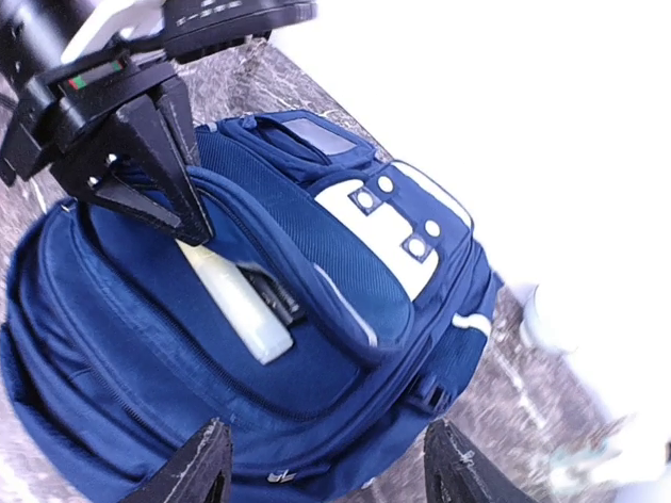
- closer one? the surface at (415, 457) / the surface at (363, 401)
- The nearer one is the surface at (363, 401).
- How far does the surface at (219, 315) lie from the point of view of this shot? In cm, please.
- About 20.4 centimeters.
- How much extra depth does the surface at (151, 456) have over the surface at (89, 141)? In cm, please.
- It's 3.1 centimeters deeper.
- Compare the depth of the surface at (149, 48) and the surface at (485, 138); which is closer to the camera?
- The surface at (149, 48), it seems.
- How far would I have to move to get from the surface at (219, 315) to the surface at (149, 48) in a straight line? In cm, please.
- Somewhere around 15.0 centimeters.
